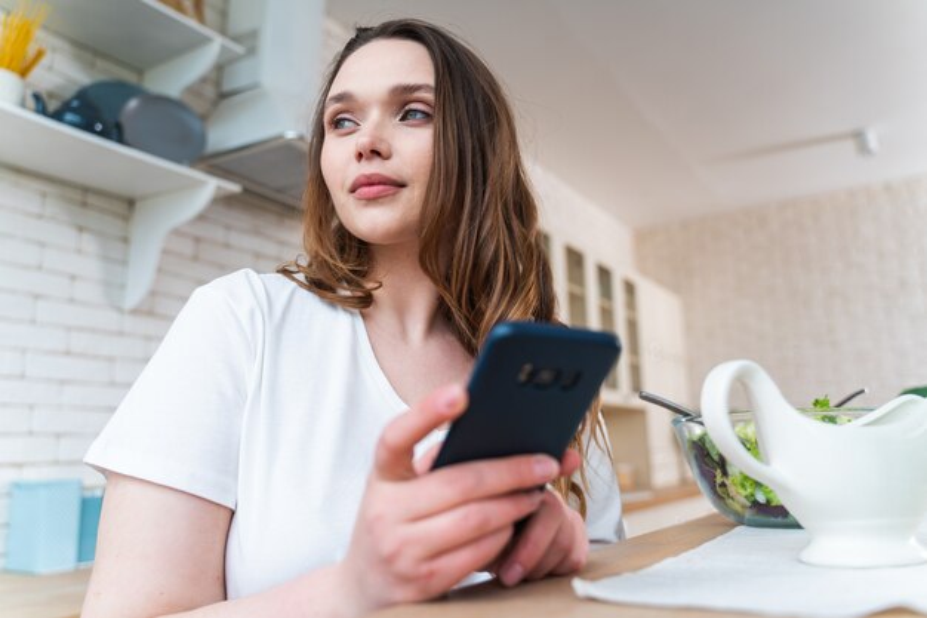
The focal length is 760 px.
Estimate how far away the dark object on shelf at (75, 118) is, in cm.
176.5
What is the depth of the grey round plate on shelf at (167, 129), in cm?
195.4
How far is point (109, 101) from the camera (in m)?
1.905
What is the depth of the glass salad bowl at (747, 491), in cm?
97.0
